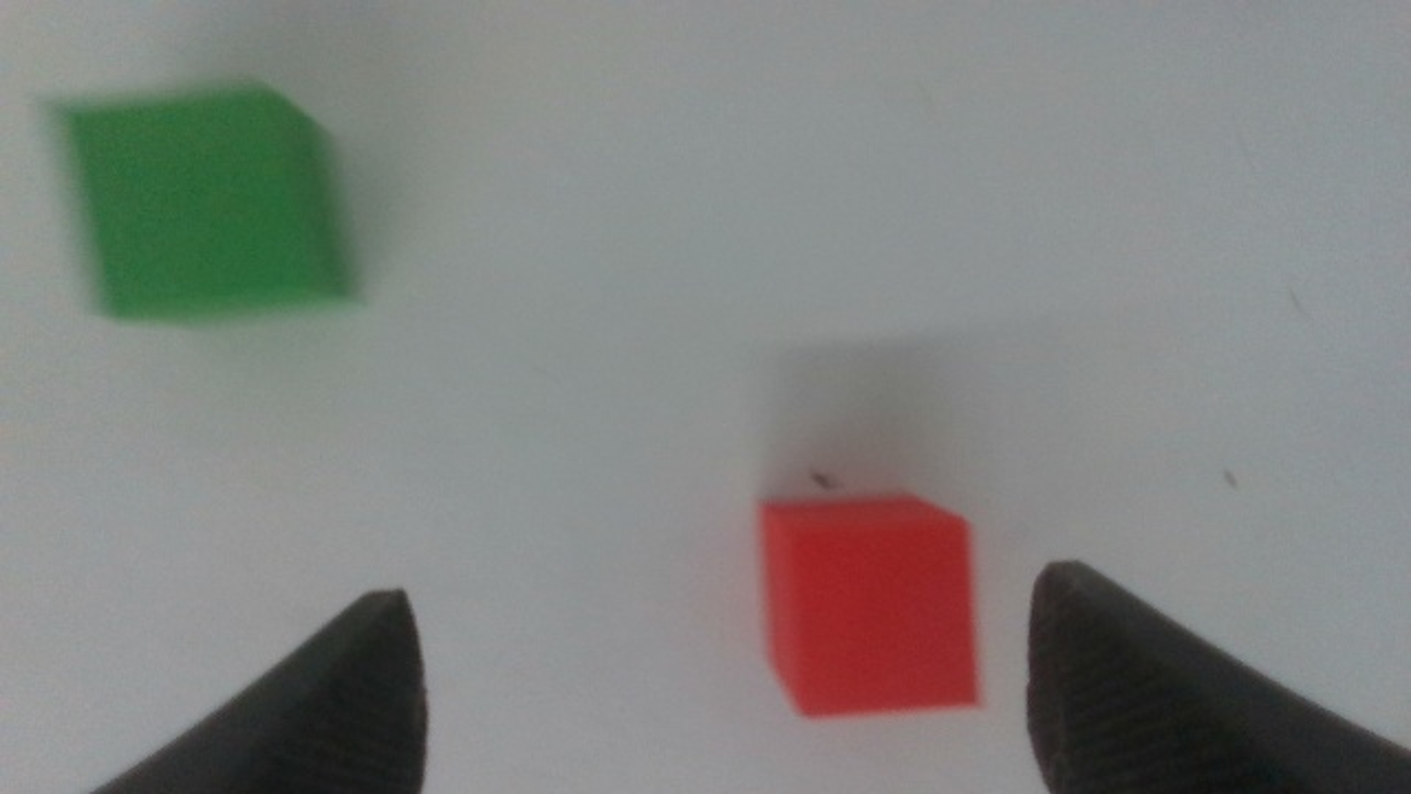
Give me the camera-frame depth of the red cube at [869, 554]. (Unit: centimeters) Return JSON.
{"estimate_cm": 23.8}

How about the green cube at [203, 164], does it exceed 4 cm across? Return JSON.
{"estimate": true}

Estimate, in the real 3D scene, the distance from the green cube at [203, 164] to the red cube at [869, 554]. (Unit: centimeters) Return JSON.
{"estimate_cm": 18.0}

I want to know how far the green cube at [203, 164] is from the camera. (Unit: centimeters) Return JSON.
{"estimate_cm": 23.1}

